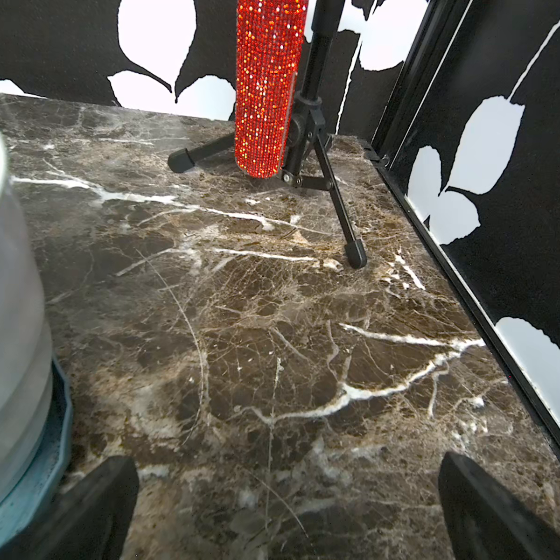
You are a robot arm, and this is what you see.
Camera frame question: should the TCP go up or down to point at the red sequinned handle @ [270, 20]? Answer in a sentence.
In the wrist camera image, pointing straight at the red sequinned handle requires the gripper to move up.

Camera frame question: should the TCP go up or down to point at the black tripod stand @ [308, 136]? Answer in a sentence.
In the wrist camera image, pointing straight at the black tripod stand requires the gripper to move up.

You're trying to reach the black tripod stand. Move left or right? Answer in a sentence.
To bring the tool in line with the black tripod stand, nudge it right.

Robot, how far forward along the gripper's axis is the red sequinned handle from your fingertips in inches? Answer in a sentence.
Along the tool axis, the red sequinned handle sits beyond the tool tip by 5.6 in.

